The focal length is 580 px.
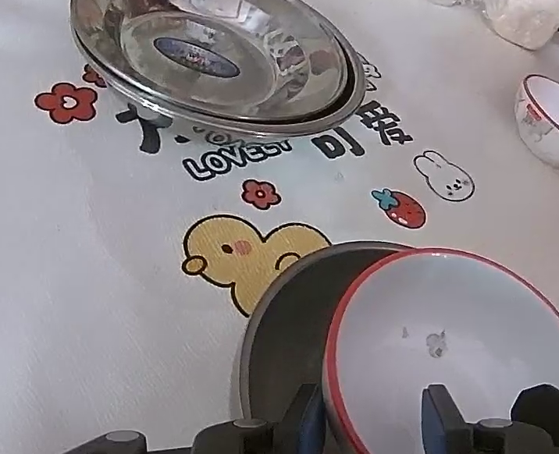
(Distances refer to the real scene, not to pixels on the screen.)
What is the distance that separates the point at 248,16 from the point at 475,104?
0.188 metres

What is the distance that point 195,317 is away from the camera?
0.221 metres

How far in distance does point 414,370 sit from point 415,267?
0.105ft

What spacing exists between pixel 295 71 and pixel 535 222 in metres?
0.179

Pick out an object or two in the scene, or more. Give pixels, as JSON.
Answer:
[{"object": "dark grey dish", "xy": [284, 339]}]

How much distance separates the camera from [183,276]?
0.761 ft

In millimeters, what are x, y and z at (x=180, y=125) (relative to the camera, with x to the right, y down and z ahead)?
(-50, -50, 289)

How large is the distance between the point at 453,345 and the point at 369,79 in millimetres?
250

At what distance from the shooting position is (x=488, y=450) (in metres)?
0.098

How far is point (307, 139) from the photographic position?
318mm

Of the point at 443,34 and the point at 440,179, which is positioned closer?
the point at 440,179

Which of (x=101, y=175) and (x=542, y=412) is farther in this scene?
(x=101, y=175)

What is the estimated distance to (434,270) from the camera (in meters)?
0.175

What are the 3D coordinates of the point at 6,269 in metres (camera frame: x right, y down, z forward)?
(-0.104, 0.014, 0.205)

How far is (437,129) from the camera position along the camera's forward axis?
0.378 metres

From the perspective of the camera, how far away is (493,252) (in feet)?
1.025

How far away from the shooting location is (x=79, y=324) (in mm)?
202

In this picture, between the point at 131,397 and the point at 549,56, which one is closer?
the point at 131,397
